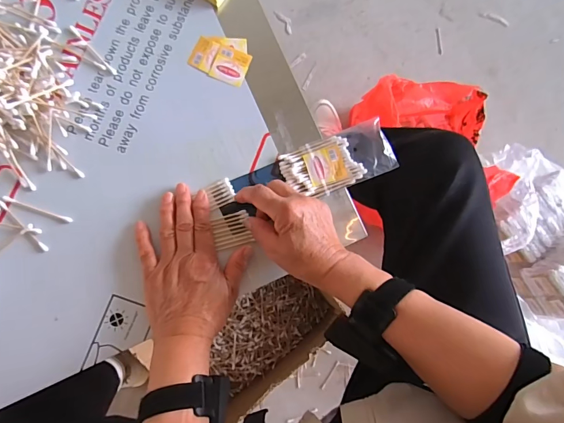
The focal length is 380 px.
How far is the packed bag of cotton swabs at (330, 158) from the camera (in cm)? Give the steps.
Edge pixels: (283, 181), (388, 141)
Real size ≈ 13.3 cm
Size in the image = √((388 - 283)² + (181 - 141)²) = 112 px
Distance = focal length × real size / size in the image = 380 × 13.3 / 112 = 45.1 cm
